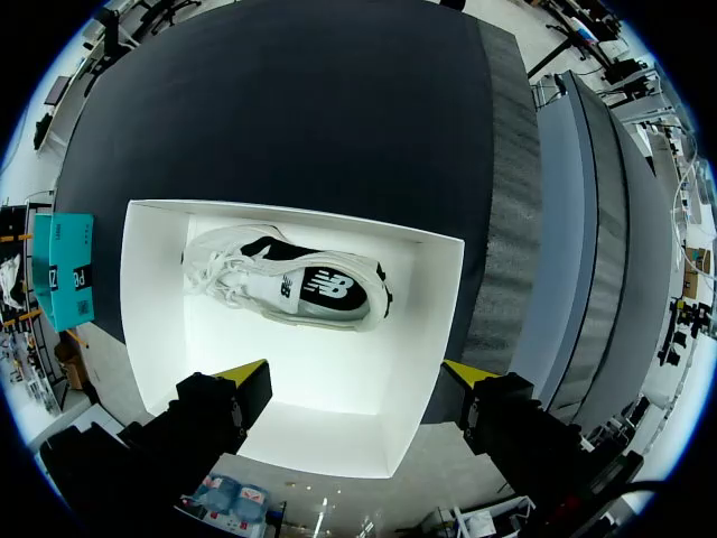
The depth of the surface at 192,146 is 30.0 cm.
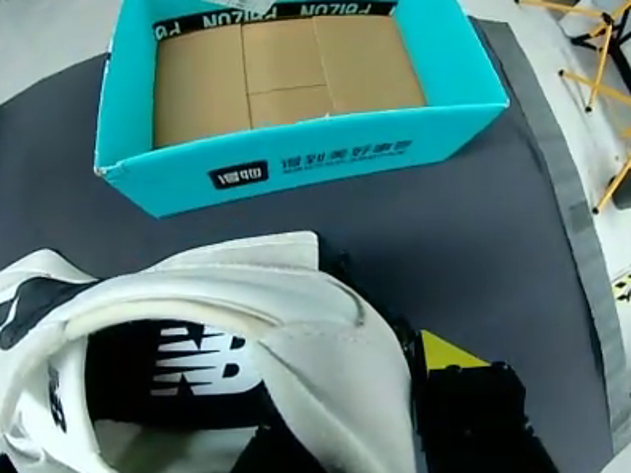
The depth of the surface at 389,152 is 35.4 cm.
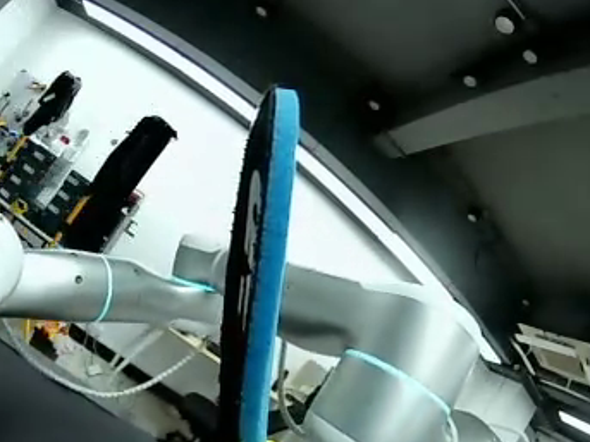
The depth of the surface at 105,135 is 291.1 cm.
